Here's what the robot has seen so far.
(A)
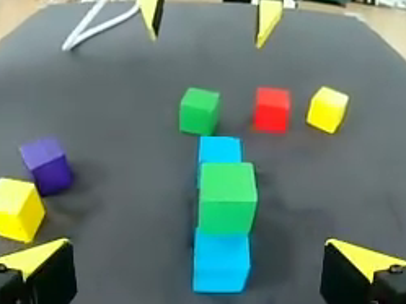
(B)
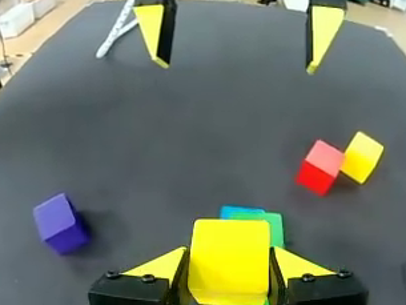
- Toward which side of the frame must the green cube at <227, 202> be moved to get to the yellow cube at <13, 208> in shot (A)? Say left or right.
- Left.
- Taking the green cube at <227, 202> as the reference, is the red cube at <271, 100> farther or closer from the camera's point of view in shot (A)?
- Farther.
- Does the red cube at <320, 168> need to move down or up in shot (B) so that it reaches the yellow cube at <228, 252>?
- Down.
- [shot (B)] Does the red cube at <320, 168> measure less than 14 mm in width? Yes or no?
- No.
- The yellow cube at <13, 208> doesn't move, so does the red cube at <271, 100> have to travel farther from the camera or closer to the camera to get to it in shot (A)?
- Closer.
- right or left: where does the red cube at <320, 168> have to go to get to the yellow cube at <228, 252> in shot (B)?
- Left.
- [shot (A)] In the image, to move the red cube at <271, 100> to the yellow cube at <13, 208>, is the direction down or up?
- Down.
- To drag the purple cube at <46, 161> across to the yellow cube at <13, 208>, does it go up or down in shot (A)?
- Down.
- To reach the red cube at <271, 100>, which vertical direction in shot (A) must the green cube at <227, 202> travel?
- Up.
